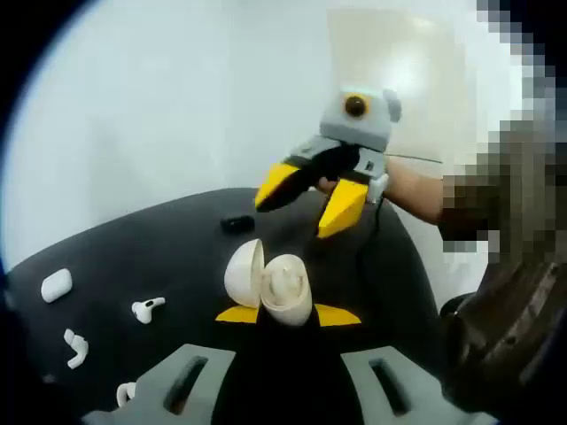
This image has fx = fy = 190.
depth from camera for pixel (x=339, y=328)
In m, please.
0.075 m.

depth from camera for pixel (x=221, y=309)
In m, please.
0.122 m.

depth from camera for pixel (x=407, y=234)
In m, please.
0.254 m.

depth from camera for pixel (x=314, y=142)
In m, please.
0.177 m.

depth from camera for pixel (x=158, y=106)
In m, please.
0.441 m.

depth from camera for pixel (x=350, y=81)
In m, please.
0.511 m.

